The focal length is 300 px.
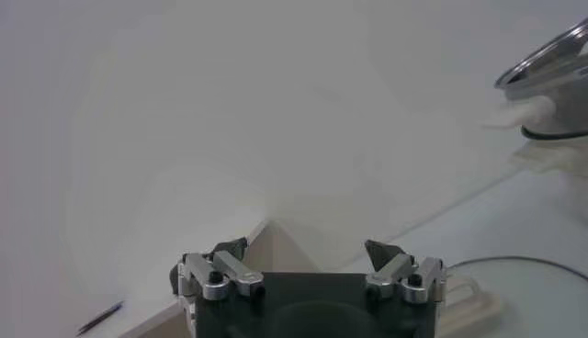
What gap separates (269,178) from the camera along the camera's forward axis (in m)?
0.722

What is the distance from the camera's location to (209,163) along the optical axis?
2.421 ft

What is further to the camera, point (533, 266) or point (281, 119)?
point (281, 119)

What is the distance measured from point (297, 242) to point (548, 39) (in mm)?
666

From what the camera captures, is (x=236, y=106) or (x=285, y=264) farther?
(x=285, y=264)

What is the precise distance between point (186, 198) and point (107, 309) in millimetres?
483

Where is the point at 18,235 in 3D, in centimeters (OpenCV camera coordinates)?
(-82.9, 19.6, 89.7)

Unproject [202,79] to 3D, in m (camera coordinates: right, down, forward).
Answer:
(-0.211, -0.206, 0.685)

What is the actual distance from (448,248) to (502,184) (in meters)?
0.200

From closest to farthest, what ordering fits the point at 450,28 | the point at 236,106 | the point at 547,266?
the point at 547,266 → the point at 450,28 → the point at 236,106

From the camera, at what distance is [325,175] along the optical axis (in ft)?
2.284

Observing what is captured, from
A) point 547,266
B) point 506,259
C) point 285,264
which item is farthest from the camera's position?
point 285,264

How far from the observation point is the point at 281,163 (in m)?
0.707

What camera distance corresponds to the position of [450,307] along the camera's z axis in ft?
1.156

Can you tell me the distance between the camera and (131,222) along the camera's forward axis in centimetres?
82.2

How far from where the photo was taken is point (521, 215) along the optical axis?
492 millimetres

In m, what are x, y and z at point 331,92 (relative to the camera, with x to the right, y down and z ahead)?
(0.077, -0.167, 0.648)

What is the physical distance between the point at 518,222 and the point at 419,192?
0.210 m

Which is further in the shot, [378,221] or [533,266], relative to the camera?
[378,221]

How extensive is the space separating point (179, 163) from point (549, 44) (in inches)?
29.21

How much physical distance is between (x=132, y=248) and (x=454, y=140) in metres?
0.868

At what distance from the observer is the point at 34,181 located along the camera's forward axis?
2.742 feet

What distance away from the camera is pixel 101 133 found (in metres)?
0.764
